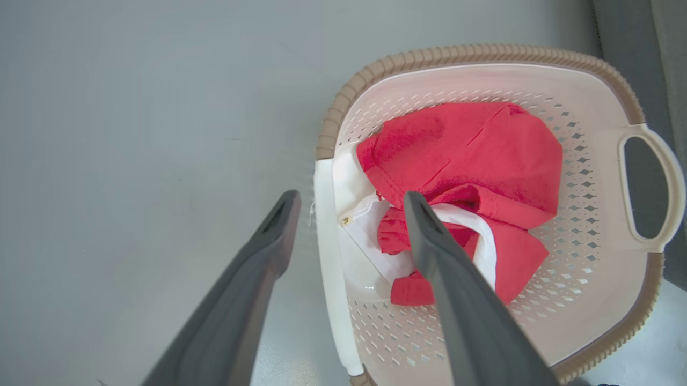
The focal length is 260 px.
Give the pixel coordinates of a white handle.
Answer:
[328,252]

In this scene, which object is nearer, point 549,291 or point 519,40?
point 549,291

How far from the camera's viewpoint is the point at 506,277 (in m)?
0.221

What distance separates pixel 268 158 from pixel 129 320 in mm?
191

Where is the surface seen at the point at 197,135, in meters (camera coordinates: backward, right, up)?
(-0.247, -0.138, 0.046)

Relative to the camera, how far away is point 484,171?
22.2 centimetres

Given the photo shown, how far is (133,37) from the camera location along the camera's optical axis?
0.771 feet

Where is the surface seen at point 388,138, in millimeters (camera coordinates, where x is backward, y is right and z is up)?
(-223, 39, 39)

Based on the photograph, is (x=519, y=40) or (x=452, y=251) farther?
(x=519, y=40)

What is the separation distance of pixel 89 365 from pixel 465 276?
314mm

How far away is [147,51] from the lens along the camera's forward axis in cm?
23.8

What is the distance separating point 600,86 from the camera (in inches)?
7.80

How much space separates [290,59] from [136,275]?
254 mm

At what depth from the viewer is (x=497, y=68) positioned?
7.35 inches

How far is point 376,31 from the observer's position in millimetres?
303

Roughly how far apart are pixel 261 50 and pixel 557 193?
318mm

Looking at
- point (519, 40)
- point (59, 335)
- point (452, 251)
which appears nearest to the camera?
point (452, 251)

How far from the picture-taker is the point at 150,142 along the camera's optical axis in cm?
23.6
